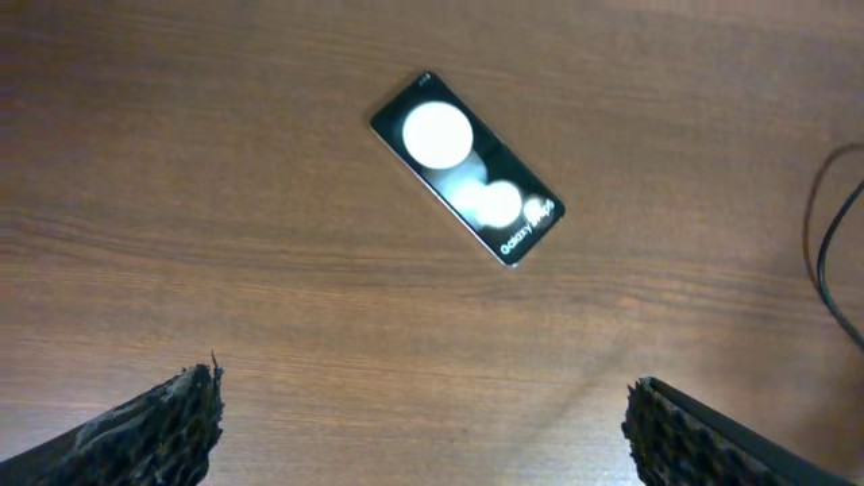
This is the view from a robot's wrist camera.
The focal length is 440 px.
Input: State the lateral offset of the phone at (x=469, y=170) with respect to the gripper tips. In centimetres, please. Answer in a sentence.
Output: The side offset from the fingertips to the phone at (x=469, y=170) works out to 2.9 centimetres right.
Input: Would the phone at (x=469, y=170) remain out ahead of the end effector after it moves 64 centimetres forward?
Output: no
